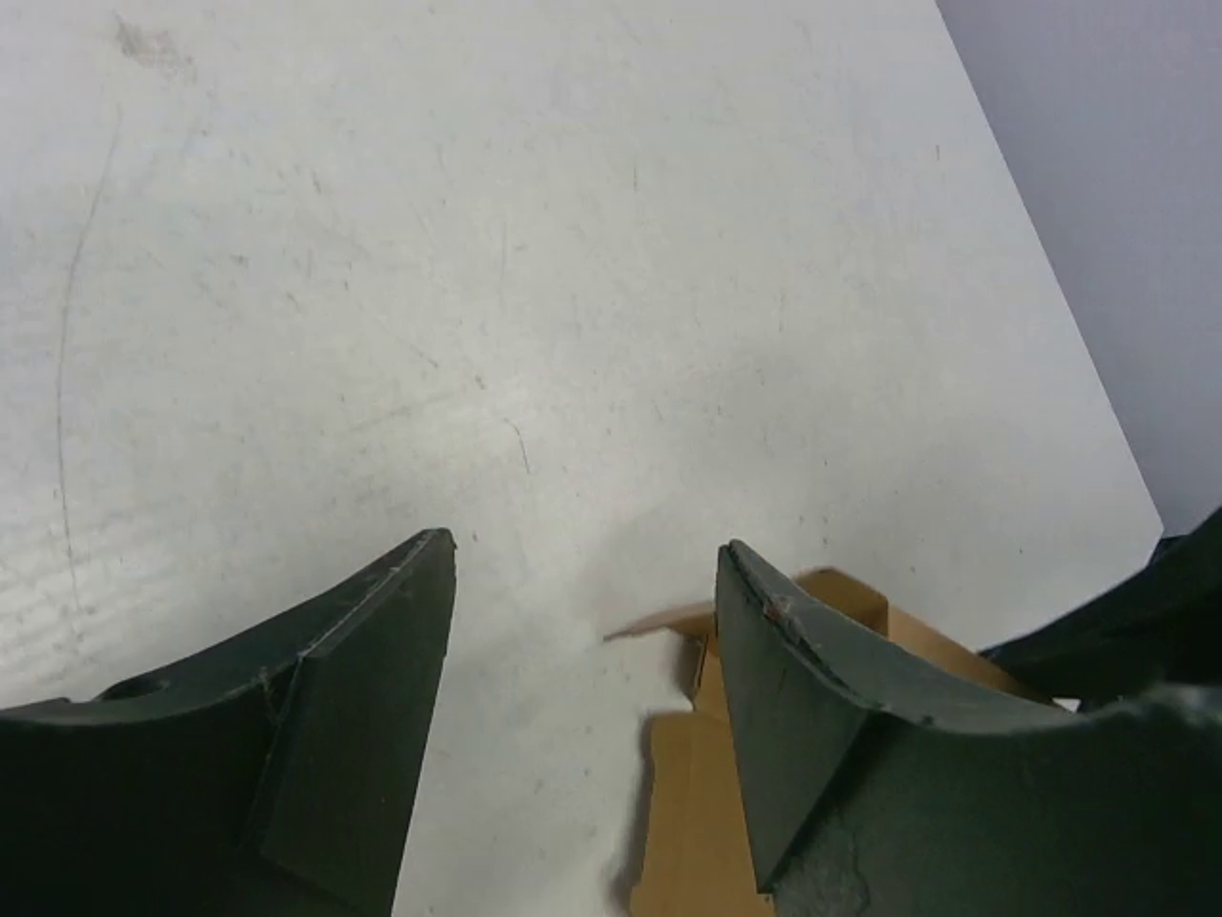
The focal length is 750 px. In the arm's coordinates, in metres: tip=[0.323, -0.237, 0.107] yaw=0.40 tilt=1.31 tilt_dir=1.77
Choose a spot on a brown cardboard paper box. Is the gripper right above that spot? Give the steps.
Brown cardboard paper box: pixel (697, 874)
Going straight down, the gripper lands at: (400, 613)
Gap right in the image ≈ 0.097 m
Gap up in the image ≈ -0.073 m
Image right, in the arm's axes = (cos(yaw), sin(yaw)) = (cos(0.40), sin(0.40)) = (0.921, 0.389)
Image up, in the arm's axes = (-sin(yaw), cos(yaw)) = (-0.389, 0.921)
Move = gap right * image right + gap up * image up = 0.097 * (0.921, 0.389) + (-0.073) * (-0.389, 0.921) = (0.118, -0.029) m
Target = tip + move = (0.323, -0.237) + (0.118, -0.029) = (0.441, -0.266) m
Length of the move = sqrt(0.118^2 + (-0.029)^2) = 0.122 m
Lined up (within 0.02 m)? 0.122 >= 0.02, so no
